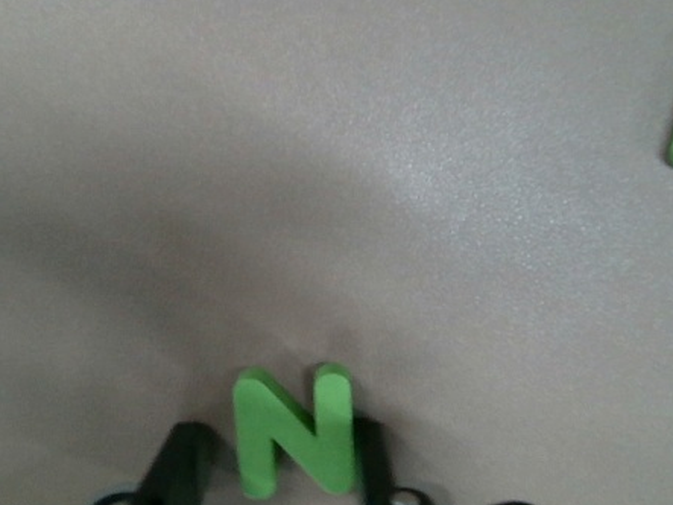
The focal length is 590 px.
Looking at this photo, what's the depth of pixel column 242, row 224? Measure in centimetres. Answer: 14.8 cm
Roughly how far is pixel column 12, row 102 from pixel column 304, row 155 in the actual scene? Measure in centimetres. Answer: 7.4 cm
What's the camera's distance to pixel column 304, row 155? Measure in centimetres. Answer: 14.7 cm
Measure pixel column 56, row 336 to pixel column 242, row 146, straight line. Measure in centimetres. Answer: 6.8 cm
